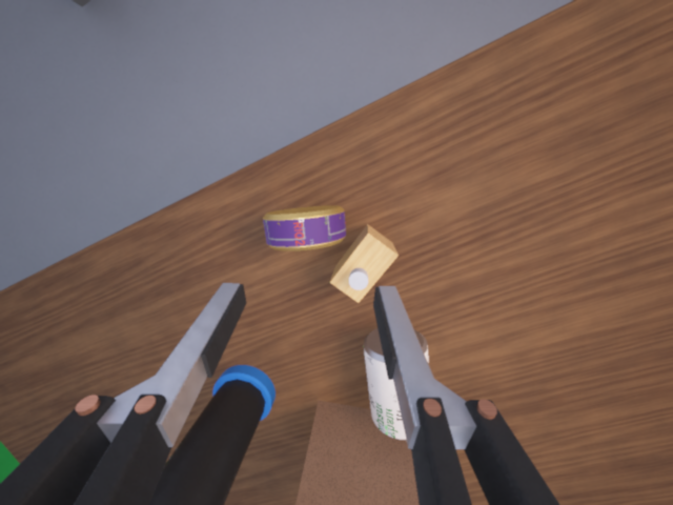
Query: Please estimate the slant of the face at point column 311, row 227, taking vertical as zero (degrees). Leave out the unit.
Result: 69
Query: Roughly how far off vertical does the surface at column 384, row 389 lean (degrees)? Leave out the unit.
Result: 61
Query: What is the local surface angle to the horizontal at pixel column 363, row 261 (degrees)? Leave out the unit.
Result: 0
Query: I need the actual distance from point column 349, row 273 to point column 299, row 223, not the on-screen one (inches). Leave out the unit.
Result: 2.9
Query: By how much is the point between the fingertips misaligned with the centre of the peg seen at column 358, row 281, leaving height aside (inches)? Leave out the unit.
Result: 1.8
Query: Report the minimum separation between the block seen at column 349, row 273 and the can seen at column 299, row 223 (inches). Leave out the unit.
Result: 0.6
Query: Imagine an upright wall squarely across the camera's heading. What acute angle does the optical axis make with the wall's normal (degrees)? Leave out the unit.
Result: 74
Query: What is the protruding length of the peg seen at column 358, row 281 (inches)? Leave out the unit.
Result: 0.5
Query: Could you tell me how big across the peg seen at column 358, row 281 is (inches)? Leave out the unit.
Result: 0.7
